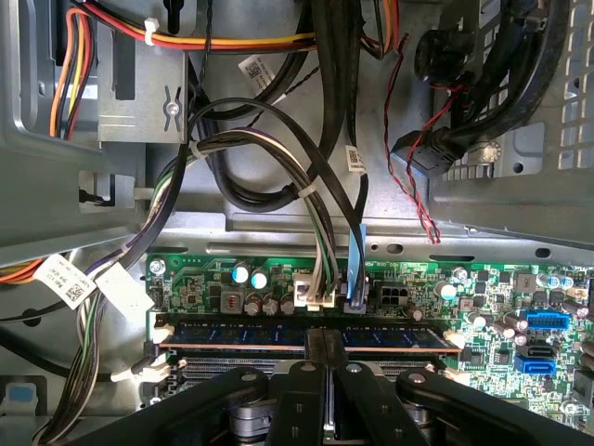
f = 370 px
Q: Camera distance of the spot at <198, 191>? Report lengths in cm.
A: 19.8
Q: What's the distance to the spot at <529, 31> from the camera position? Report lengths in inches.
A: 3.9
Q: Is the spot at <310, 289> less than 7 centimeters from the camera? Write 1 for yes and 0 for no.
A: 0
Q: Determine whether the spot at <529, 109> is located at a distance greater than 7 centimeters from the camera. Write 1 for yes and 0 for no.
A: 1
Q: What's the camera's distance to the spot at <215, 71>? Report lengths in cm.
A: 19.0
